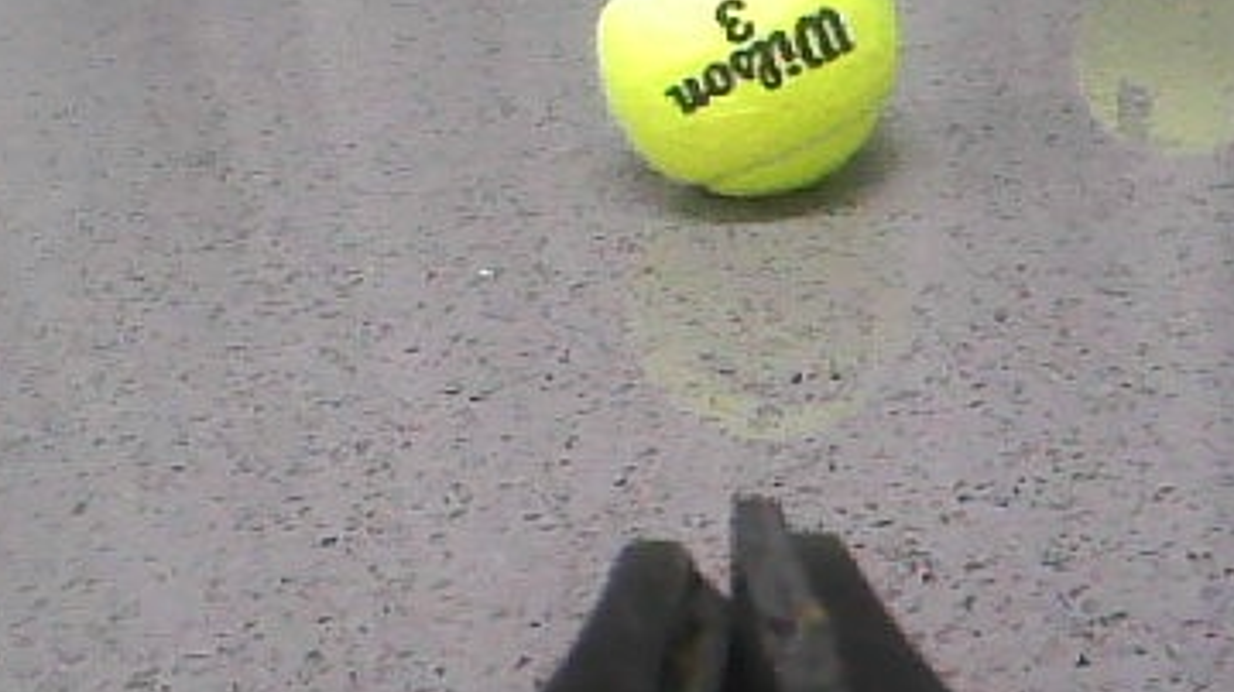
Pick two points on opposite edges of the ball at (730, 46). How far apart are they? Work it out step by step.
Physical size ≈ 6.7 cm
Opposite edges: (598, 46), (899, 46)
Size in the image = 899 − 598 = 301 px
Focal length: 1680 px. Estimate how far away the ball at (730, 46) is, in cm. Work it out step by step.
Depth = focal length × physical size / size in the image = 1680 × 6.7 / 301 = 37.4 cm
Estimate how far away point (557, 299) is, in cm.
35.2
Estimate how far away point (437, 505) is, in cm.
28.4
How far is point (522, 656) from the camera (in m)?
0.244
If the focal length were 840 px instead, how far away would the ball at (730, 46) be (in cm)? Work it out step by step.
Depth = focal length × physical size / size in the image = 840 × 6.7 / 301 = 18.7 cm
